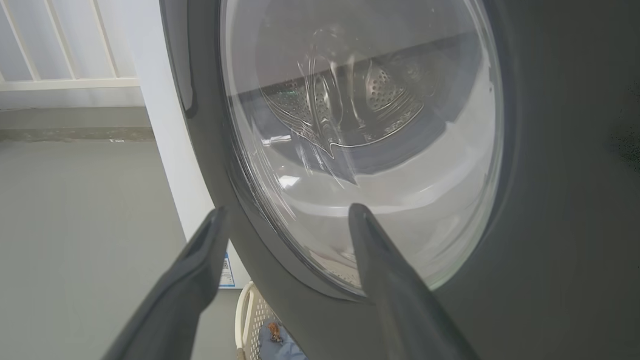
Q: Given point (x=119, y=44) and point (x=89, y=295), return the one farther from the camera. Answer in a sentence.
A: Of the two, point (x=119, y=44) and point (x=89, y=295), the farther is point (x=119, y=44).
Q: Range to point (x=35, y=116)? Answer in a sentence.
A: From the viewpoint of this photo, point (x=35, y=116) is 1.126 m away.
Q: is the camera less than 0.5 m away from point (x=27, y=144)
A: No
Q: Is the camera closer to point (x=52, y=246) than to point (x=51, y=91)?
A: Yes
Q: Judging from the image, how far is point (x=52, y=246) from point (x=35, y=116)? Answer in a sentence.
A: The direct distance between point (x=52, y=246) and point (x=35, y=116) works out to 0.786 m.
